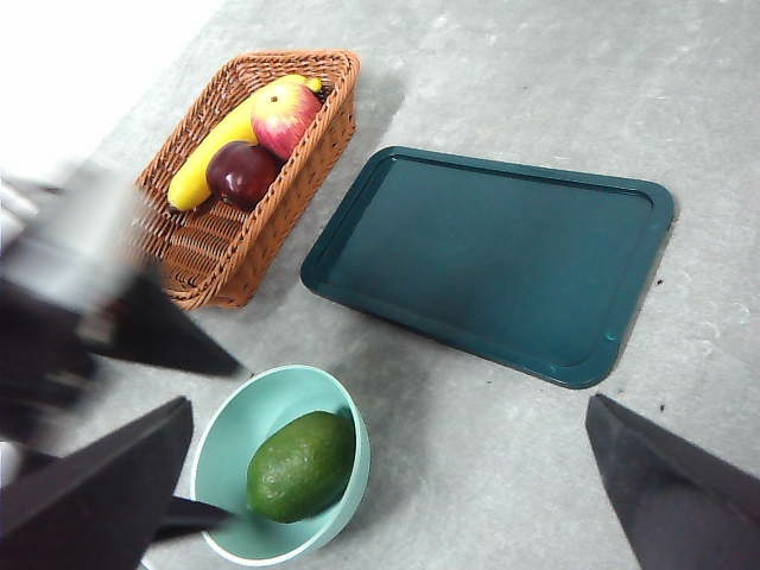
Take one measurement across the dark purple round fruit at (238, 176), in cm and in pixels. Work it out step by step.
Actual size ~ 6.1 cm
Endpoints: (223, 199), (259, 146)
Size in the image = sqrt((259 - 223)**2 + (199 - 146)**2) = 64 px
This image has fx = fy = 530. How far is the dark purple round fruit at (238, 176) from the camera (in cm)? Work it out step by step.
Depth = focal length * actual size / size in the image = 530 * 6.1 / 64 = 50.5 cm
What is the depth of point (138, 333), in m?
0.236
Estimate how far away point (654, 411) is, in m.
0.313
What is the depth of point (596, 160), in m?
0.418
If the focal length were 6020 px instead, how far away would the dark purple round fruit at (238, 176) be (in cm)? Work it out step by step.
Depth = focal length * actual size / size in the image = 6020 * 6.1 / 64 = 573.8 cm
